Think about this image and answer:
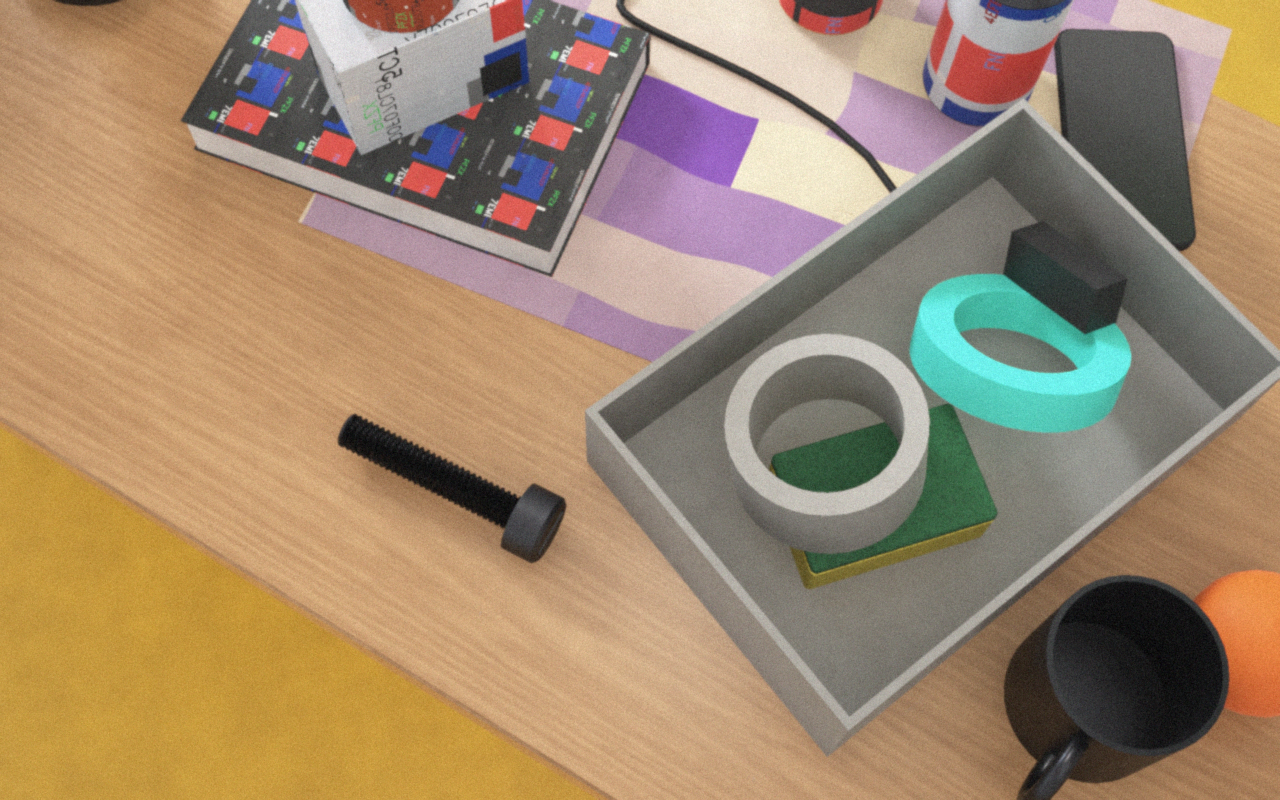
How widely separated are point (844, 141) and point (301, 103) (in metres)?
0.316

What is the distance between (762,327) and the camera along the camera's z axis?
0.836 metres

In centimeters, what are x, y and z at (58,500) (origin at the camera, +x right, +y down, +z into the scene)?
(-57.3, 9.9, 151.5)

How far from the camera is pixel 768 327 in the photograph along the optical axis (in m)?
0.844

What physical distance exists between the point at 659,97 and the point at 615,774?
399mm

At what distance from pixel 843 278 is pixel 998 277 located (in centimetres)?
8.5

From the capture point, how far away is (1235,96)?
171.8cm

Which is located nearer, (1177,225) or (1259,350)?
(1259,350)

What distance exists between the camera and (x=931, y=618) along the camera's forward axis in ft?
2.629

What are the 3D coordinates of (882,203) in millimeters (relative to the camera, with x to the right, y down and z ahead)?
(128, -104, 812)

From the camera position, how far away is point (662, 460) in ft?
2.728

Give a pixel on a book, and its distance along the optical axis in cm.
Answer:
(449, 168), 86.5 cm

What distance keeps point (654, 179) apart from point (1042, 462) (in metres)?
0.274

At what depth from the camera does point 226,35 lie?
3.066ft

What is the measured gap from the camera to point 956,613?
802mm

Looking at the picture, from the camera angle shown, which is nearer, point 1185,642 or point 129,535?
point 1185,642

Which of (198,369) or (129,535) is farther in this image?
(129,535)

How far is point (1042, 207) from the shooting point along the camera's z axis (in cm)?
87.8

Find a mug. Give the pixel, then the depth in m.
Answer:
(1114, 682), 0.790 m
